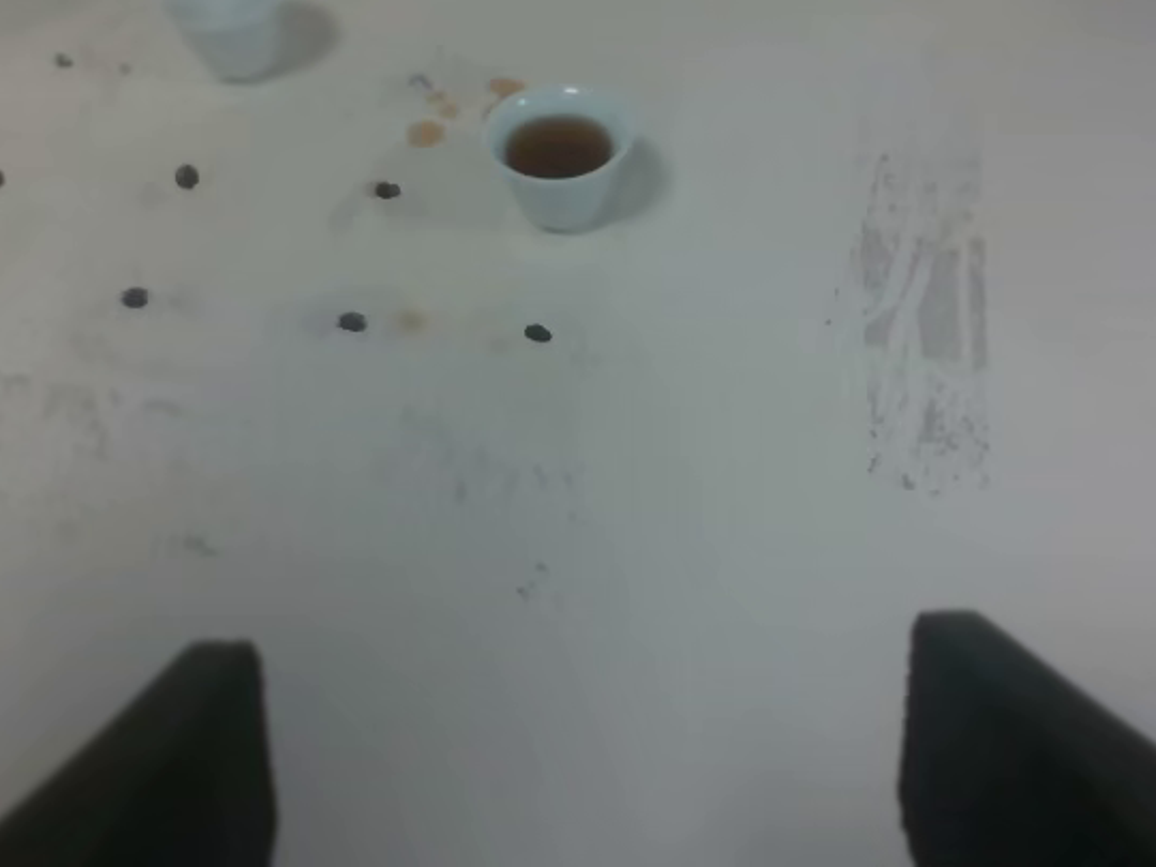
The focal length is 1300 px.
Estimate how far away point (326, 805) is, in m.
0.377
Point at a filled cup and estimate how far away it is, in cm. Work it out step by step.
Pixel: (561, 153)
Edge pixels: (559, 86), (559, 230)
Apparent size = 230 - 86 = 144 px
Real size ≈ 5.7 cm
Depth = focal length · real size / apparent size = 1300 · 5.7 / 144 = 51.5 cm
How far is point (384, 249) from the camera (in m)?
0.529
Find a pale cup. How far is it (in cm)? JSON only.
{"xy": [232, 9], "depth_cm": 60.8}
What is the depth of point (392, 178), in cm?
55.7
